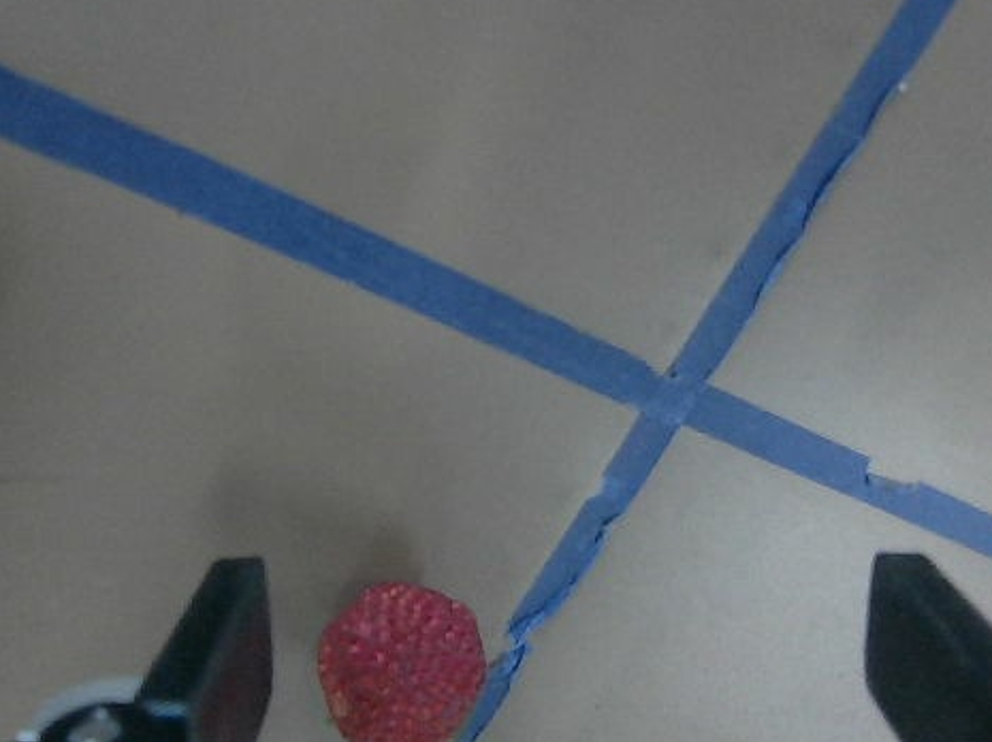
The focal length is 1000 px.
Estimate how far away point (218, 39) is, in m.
0.15
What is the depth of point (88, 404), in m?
0.17
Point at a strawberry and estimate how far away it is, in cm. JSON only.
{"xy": [402, 670], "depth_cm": 17.3}
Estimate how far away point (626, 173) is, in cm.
17.8
